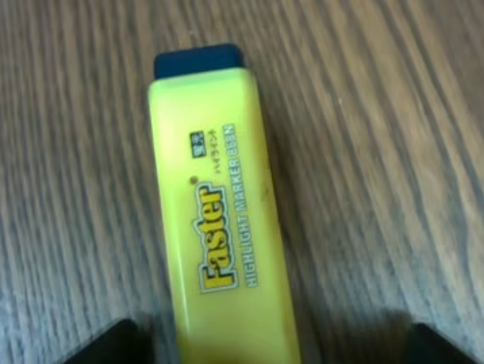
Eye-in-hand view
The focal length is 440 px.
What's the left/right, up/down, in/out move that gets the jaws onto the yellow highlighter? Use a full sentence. Relative to the jaws and in their own frame, the yellow highlighter is 0 in left, 1 in up and 0 in forward.
